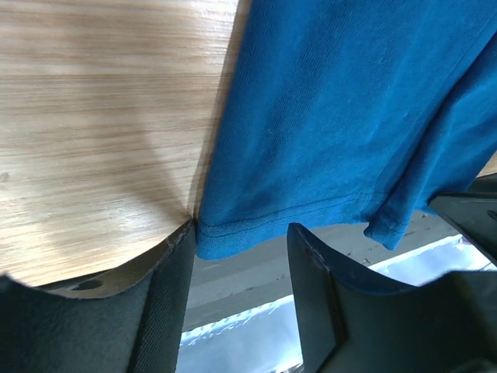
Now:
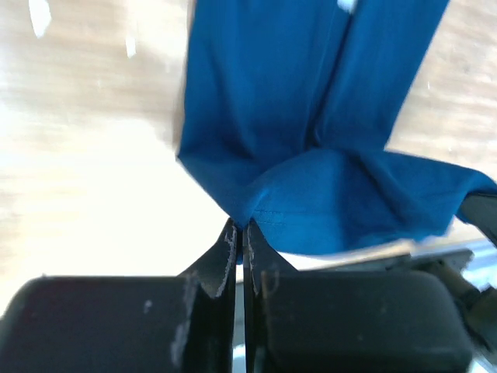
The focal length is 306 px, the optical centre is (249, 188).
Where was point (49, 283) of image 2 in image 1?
on the gripper
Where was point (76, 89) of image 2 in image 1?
out of view
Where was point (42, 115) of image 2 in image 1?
out of view
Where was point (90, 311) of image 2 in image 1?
on the gripper
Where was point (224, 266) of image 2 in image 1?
on the gripper
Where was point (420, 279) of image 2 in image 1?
on the gripper
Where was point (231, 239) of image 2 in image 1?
on the gripper
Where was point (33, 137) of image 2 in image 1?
out of view
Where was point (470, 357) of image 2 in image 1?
on the gripper
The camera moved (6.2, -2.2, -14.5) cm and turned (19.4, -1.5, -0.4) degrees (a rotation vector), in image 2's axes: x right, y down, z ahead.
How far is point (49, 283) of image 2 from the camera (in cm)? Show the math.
Same point in image 1: it moves with the camera, so can't triangulate
Depth ≈ 3.3 cm
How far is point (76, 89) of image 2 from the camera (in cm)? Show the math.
Same point in image 1: out of view, so can't triangulate
Depth ≈ 18.5 cm
